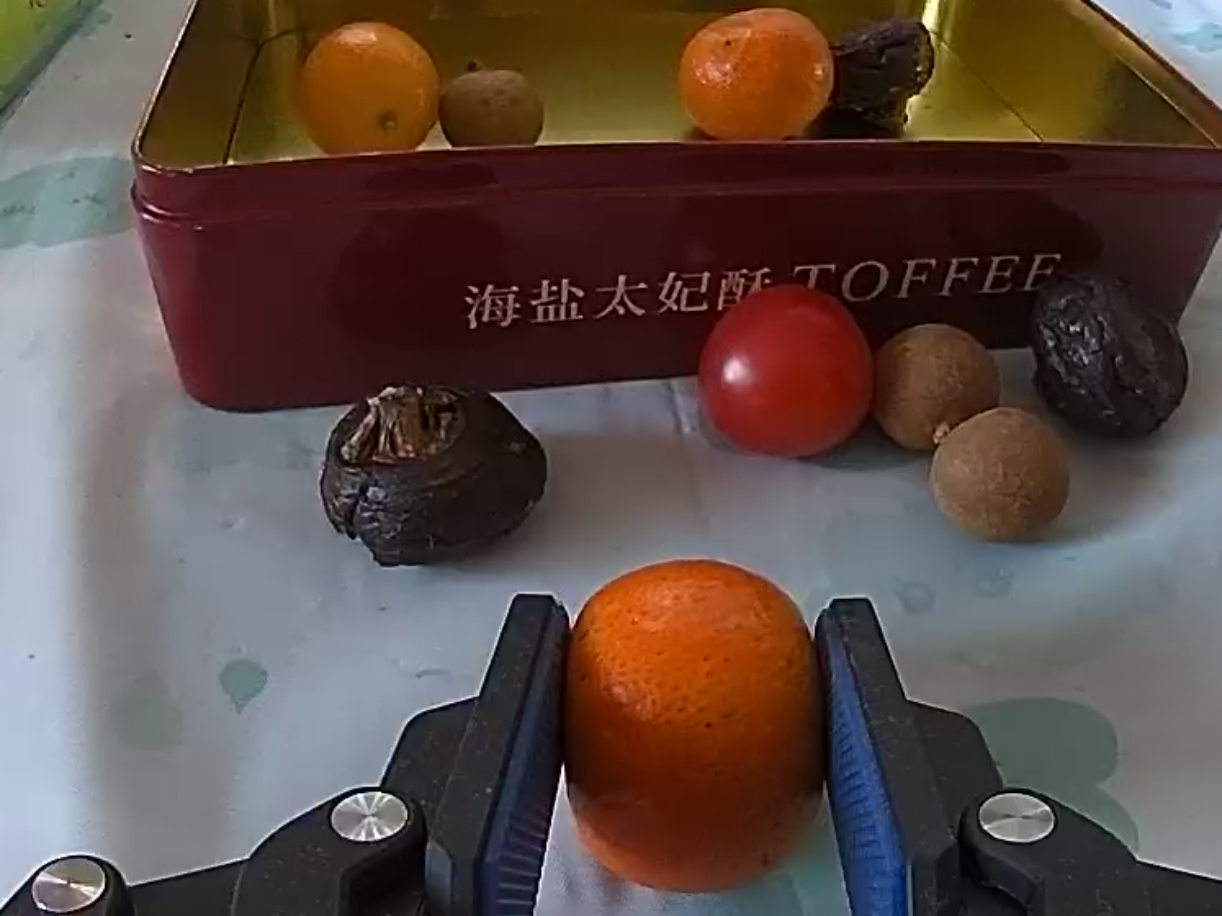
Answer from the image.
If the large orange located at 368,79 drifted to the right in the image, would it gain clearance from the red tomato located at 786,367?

no

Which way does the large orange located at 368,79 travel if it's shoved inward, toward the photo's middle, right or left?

right

